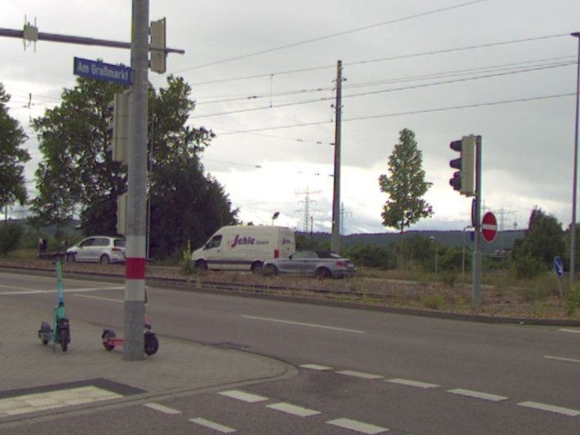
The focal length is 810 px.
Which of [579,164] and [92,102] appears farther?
[92,102]

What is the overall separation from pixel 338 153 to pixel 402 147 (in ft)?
12.5

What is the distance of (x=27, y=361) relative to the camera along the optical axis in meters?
9.03

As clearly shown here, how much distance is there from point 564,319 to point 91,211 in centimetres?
4548

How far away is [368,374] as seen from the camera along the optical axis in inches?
353

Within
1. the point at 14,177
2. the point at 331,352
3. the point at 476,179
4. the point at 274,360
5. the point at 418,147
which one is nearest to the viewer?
the point at 274,360

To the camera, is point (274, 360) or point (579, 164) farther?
point (579, 164)

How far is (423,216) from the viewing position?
47544 mm

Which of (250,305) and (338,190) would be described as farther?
(338,190)

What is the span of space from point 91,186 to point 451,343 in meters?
49.3

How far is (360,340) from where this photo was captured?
11984 mm

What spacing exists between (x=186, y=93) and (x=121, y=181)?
8597mm

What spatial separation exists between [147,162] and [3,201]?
20569mm

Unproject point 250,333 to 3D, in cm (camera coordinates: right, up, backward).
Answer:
(-61, -171, -1241)

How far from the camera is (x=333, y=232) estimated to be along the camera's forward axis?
160 ft

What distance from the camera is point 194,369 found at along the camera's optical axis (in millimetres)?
8735

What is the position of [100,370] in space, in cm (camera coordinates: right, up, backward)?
(-205, -159, -857)

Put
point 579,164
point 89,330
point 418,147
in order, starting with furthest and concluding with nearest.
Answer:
point 418,147 → point 579,164 → point 89,330

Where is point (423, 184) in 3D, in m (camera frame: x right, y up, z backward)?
(7.12, 1.70, -46.46)

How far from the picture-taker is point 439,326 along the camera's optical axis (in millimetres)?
14406

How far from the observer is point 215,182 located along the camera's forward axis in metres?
56.1

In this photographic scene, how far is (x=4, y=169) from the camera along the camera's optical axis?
69044mm

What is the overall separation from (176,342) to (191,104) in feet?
170
